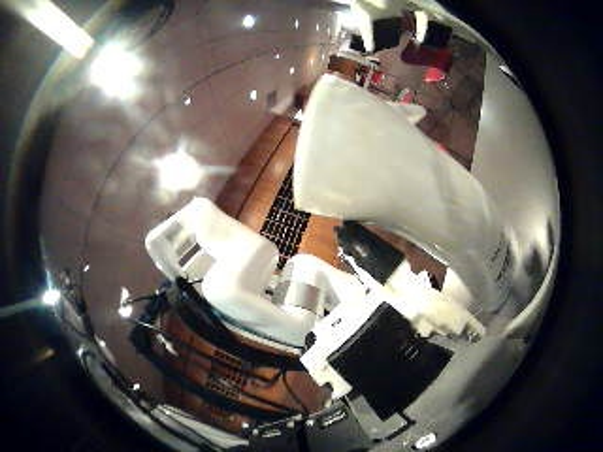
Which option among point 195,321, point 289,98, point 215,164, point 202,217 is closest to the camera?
point 195,321

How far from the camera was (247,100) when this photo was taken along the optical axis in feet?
7.74

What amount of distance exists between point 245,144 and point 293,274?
149.38 inches

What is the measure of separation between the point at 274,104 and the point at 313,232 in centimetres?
374.4

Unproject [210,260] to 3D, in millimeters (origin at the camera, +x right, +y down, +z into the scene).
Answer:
(-215, 93, 306)

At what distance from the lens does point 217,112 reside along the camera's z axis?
1866 mm

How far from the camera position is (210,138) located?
2.05 metres

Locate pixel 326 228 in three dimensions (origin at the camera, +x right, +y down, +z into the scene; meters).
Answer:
(0.606, 0.138, 3.061)

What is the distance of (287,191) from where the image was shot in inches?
127.44

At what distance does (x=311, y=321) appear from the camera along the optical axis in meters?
0.18

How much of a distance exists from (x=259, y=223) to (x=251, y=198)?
1.975ft

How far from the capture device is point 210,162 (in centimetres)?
234.4

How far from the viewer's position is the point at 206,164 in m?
2.28

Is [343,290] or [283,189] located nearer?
[343,290]

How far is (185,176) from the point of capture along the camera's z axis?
6.290 feet

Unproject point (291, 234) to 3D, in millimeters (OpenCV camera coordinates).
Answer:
(-164, 253, 3002)

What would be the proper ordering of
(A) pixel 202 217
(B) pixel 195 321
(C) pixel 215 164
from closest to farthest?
(B) pixel 195 321, (A) pixel 202 217, (C) pixel 215 164

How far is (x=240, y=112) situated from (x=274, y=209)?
2.27 meters

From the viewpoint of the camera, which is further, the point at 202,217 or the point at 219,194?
the point at 219,194

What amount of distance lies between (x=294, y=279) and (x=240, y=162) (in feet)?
12.30

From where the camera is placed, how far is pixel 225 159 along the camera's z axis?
2.71 m

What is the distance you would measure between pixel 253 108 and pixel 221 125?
3.567 feet

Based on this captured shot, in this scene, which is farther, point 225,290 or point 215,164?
point 215,164
